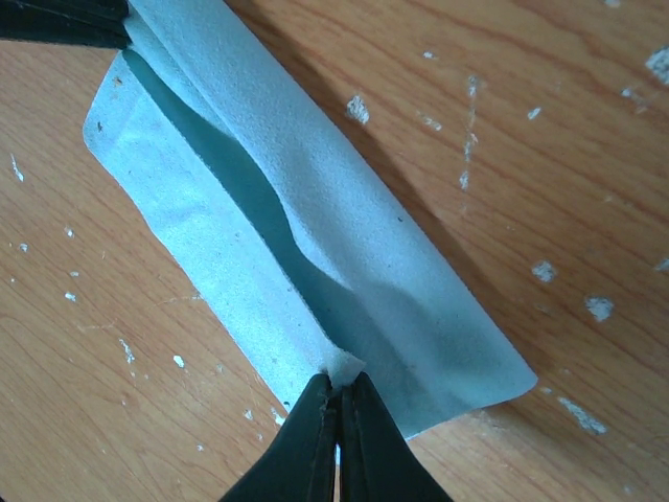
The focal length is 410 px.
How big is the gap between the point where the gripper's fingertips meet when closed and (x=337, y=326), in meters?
0.01

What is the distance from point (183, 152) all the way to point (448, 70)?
2.87 inches

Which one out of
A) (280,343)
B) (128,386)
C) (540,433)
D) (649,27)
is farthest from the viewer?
(128,386)

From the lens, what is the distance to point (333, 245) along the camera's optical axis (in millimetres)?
96

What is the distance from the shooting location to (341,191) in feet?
0.31

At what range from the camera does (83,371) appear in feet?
0.55

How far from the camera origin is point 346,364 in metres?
0.09

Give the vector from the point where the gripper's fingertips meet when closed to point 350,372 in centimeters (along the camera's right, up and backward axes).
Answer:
(0.2, 0.5, 0.5)

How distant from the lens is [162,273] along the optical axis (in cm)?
13.2

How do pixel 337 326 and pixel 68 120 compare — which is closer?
pixel 337 326

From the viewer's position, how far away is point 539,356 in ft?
0.28

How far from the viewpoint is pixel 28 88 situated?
0.14m

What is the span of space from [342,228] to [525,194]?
39mm

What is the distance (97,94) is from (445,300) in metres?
0.12

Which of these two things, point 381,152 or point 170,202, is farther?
point 170,202

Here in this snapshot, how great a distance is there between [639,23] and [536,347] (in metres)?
0.06

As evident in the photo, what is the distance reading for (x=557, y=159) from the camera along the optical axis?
0.252ft

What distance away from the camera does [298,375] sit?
0.380 ft

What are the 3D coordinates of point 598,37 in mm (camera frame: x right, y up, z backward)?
(46, 37, -70)

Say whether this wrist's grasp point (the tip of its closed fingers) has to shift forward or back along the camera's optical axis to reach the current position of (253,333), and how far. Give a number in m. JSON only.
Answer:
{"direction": "forward", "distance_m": 0.024}

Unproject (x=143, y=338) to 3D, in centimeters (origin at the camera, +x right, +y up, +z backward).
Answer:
(-6.7, -3.2, -14.4)

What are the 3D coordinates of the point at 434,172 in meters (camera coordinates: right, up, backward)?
(0.021, 0.016, -0.087)

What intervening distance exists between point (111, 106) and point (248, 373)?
0.299 ft

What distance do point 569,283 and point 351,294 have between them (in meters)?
0.05

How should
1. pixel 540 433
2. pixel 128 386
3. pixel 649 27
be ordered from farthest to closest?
pixel 128 386 → pixel 540 433 → pixel 649 27

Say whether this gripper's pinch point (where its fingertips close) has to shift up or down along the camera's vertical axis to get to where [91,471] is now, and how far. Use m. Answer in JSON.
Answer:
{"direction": "down", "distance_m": 0.068}

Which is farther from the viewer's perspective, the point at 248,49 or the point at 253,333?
the point at 253,333
